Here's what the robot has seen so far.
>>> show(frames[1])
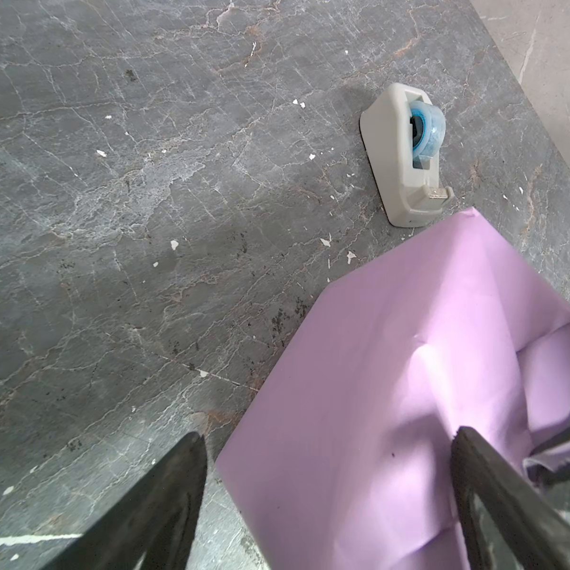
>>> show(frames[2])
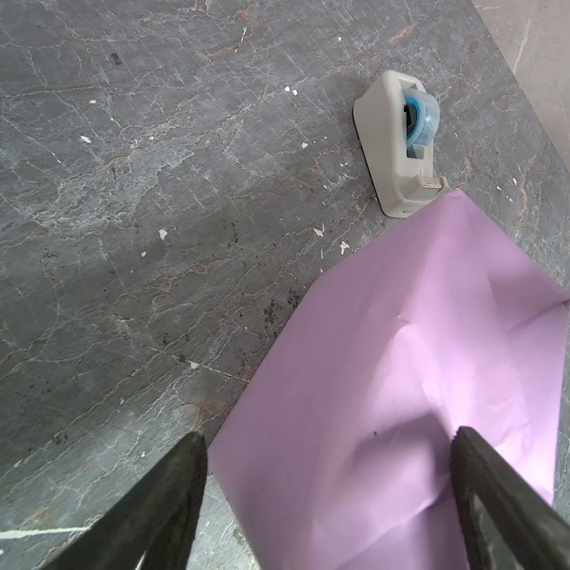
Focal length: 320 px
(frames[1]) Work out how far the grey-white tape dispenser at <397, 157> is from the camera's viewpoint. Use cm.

28.4

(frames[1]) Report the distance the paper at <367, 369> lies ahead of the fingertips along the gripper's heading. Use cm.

2.1

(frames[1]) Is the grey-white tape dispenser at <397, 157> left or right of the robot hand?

right

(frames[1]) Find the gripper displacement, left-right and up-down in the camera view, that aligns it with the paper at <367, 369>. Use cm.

right by 1.4; up by 1.1

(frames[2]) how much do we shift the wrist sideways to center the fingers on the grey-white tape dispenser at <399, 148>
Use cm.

right by 6.5

